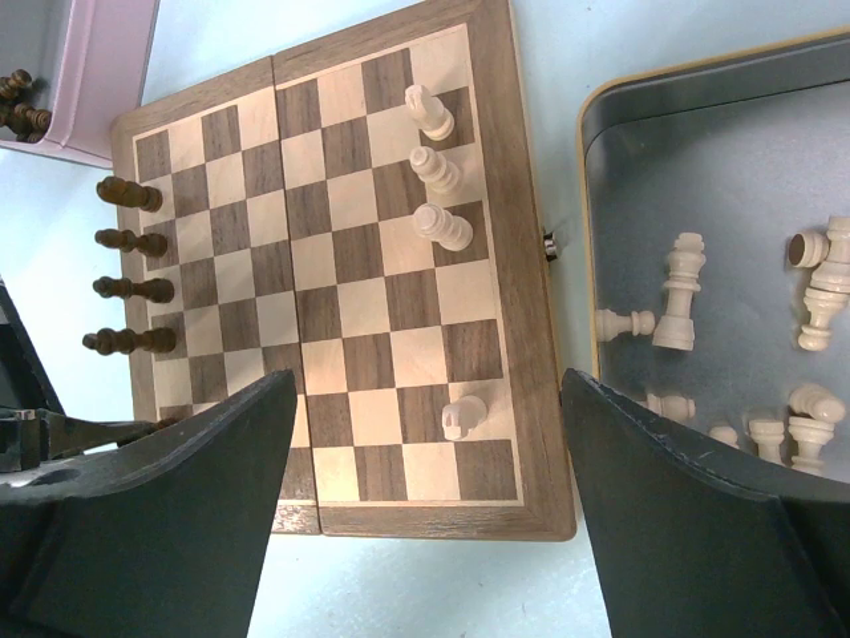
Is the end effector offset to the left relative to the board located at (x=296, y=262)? no
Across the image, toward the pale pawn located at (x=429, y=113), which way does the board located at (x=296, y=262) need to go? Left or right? right
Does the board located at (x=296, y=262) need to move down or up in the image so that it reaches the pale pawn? up
